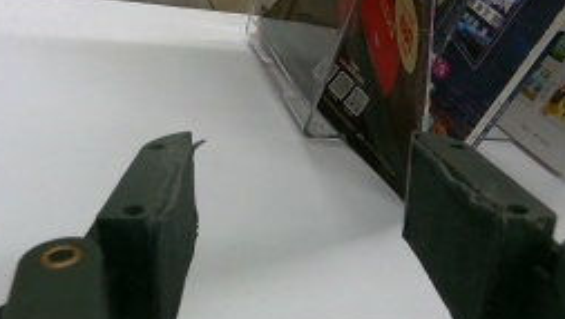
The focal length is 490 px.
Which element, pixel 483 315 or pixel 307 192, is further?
pixel 307 192

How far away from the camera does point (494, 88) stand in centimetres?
29.1

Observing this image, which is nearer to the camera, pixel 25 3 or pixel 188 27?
pixel 25 3

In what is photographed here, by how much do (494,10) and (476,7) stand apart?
15 millimetres

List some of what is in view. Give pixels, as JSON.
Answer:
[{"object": "clear plastic bookstand", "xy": [315, 34]}]

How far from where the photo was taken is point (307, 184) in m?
0.30

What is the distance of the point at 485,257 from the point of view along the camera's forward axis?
77mm

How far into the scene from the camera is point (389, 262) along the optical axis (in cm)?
26.8

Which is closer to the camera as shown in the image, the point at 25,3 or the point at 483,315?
the point at 483,315

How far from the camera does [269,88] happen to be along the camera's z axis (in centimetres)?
37.5

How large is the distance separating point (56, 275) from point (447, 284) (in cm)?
6.4

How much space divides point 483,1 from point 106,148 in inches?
9.58

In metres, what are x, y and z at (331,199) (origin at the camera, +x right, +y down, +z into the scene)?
(0.029, 0.024, 0.294)

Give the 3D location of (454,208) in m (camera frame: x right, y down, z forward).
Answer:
(0.030, 0.008, 0.085)

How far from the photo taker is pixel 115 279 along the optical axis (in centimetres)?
7.3

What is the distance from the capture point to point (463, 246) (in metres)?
0.08

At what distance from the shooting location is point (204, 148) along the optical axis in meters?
0.29

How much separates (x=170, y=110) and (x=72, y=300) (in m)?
0.26
